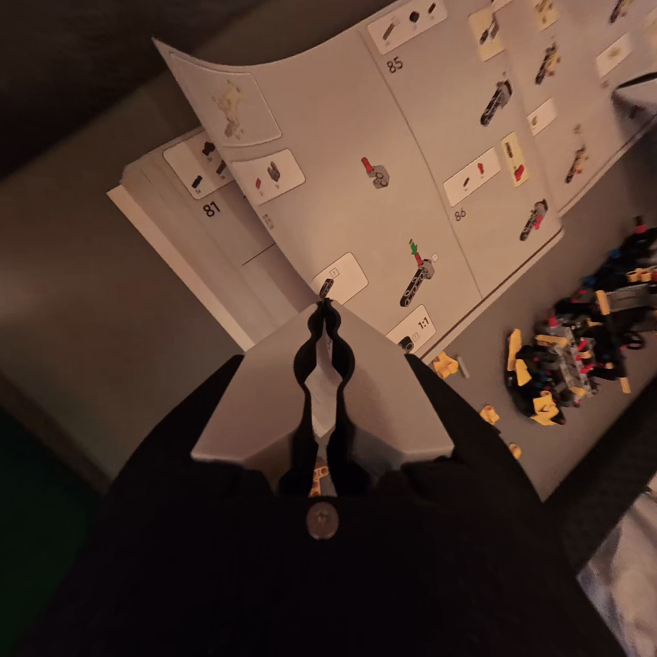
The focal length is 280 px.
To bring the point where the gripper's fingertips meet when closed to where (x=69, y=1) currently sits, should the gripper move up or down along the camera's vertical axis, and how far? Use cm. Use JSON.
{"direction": "up", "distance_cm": 9.2}

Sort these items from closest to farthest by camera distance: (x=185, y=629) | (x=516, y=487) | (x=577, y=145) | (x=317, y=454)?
(x=185, y=629), (x=516, y=487), (x=317, y=454), (x=577, y=145)

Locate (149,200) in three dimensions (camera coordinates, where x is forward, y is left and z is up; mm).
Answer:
(144, 93, 67)

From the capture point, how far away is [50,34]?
0.305 feet

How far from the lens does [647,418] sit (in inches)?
13.19

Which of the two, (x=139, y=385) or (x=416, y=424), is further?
(x=139, y=385)

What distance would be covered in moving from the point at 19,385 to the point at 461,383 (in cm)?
29.2

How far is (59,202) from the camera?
0.133 metres

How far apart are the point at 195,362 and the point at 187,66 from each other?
0.142 meters

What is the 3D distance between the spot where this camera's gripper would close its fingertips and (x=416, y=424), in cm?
9.3

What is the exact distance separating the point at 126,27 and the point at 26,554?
0.664 ft

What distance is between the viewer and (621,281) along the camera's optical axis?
0.870ft

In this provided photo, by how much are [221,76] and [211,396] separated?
14.1 cm

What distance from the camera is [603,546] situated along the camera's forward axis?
33.0cm

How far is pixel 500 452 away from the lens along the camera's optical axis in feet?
0.214

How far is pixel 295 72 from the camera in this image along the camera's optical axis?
0.459 ft

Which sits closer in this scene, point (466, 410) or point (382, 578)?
point (382, 578)

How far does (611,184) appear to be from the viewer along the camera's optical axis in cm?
28.2

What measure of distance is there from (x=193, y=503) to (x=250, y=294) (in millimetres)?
127

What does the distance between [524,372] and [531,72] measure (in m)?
0.246

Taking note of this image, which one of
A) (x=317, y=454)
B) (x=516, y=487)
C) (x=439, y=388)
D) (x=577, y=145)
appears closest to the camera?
(x=516, y=487)

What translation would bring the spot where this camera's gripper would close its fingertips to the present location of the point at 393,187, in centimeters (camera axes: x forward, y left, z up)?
(0.6, -3.7, 6.7)

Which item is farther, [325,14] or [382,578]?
[325,14]

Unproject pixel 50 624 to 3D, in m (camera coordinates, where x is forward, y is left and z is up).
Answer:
(0.041, 0.042, -0.044)

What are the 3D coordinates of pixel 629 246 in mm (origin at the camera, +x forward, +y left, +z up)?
(292, -318, 87)

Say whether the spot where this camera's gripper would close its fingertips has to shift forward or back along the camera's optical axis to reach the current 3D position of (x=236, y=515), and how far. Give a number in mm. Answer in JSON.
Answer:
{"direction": "back", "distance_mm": 102}

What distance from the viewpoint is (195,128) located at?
149 millimetres
